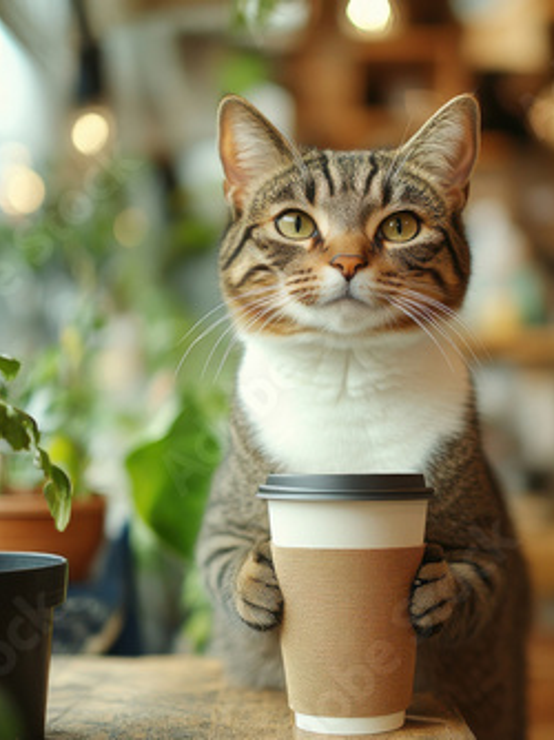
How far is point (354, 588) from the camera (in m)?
0.81
